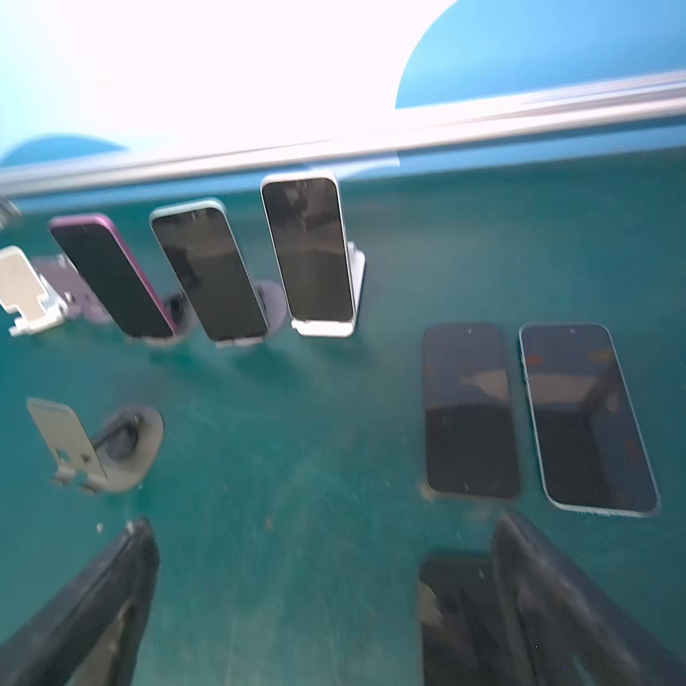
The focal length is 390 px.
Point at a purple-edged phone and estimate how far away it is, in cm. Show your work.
Position in the image: (112, 276)
Endpoints: (73, 215), (157, 338)
Span in pixels = sqrt((157 - 73)^2 + (338 - 215)^2) = 149 px
True span: about 14.4 cm
Distance = focal length * true span / span in pixels = 390 * 14.4 / 149 = 37.7 cm
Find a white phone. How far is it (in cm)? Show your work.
Position in the image: (308, 249)
Endpoints: (299, 173), (339, 337)
Span in pixels = sqrt((339 - 299)^2 + (337 - 173)^2) = 169 px
True span: about 16.2 cm
Distance = focal length * true span / span in pixels = 390 * 16.2 / 169 = 37.4 cm
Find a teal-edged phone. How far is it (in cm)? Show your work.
Position in the image: (207, 270)
Endpoints: (182, 204), (239, 345)
Span in pixels = sqrt((239 - 182)^2 + (345 - 204)^2) = 152 px
True span: about 15.2 cm
Distance = focal length * true span / span in pixels = 390 * 15.2 / 152 = 39.0 cm
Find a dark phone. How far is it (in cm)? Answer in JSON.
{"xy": [457, 612], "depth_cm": 26.0}
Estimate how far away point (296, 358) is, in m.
0.410
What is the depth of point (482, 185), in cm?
48.7
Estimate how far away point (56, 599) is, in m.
0.069
